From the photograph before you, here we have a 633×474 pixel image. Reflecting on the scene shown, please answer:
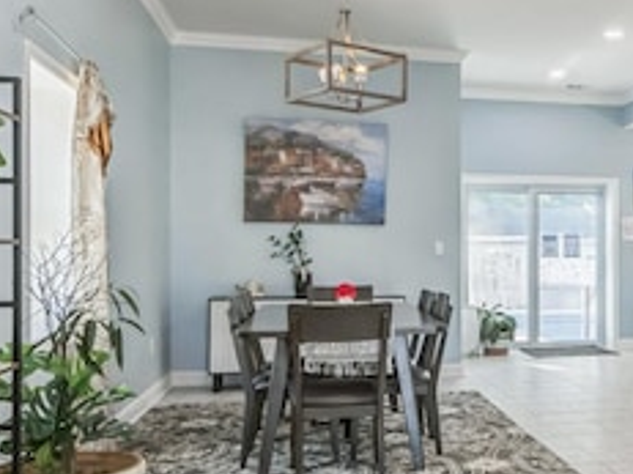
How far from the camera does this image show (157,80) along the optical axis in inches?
249

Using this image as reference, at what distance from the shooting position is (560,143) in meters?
8.46

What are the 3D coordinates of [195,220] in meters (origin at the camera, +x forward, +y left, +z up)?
(6.82, 0.88, 0.12)

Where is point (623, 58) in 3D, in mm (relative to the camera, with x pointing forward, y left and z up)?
(6806, -2733, 1603)

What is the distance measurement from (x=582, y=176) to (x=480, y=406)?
3902 millimetres

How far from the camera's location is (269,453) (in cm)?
381

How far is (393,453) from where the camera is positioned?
13.8 ft

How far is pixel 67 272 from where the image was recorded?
12.9ft

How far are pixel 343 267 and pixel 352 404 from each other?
10.4 ft

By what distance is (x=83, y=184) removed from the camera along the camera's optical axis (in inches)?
166

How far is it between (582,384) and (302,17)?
11.7 feet

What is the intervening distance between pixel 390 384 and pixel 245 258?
2926 mm

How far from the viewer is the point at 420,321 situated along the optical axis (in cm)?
429

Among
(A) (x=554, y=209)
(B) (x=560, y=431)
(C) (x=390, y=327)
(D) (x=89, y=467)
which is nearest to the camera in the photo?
(D) (x=89, y=467)

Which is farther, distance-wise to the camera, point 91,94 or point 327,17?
point 327,17

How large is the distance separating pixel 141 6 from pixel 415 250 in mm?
2736

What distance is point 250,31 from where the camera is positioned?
6623mm

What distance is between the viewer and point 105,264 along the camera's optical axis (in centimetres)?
453

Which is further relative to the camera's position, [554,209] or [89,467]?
[554,209]

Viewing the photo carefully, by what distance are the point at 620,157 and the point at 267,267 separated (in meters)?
4.22

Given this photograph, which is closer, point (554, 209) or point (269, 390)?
point (269, 390)

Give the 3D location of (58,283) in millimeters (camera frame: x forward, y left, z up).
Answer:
(4084, 1118, -224)

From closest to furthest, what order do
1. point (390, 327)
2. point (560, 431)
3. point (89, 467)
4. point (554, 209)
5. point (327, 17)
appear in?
point (89, 467), point (390, 327), point (560, 431), point (327, 17), point (554, 209)
